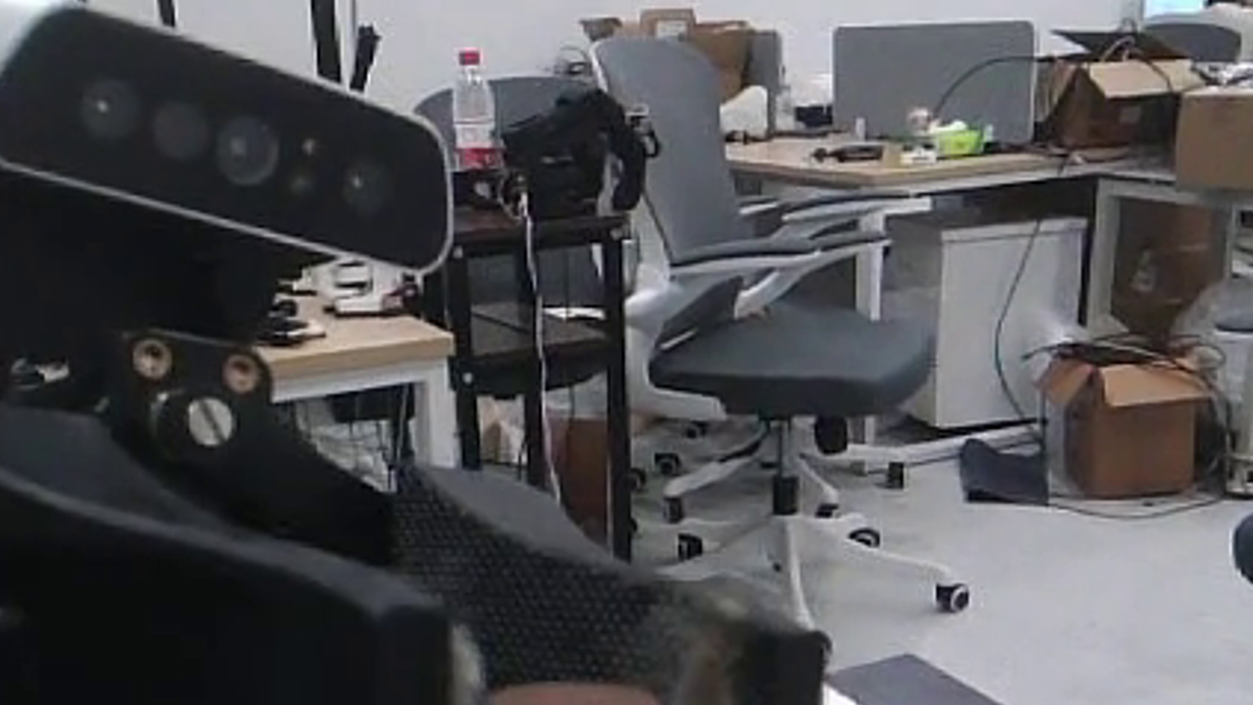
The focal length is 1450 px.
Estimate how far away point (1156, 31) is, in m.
3.719
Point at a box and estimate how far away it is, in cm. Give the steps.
Position in the image: (1130, 413)
Edge pixels: (1116, 495), (1127, 365)
Apparent size = √((1127 - 1116)² + (495 - 365)²) = 130 px
Physical size ≈ 30.9 cm
Distance = focal length · physical size / apparent size = 1450 · 30.9 / 130 = 344.7 cm
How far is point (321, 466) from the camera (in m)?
0.194
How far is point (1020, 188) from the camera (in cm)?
361.7
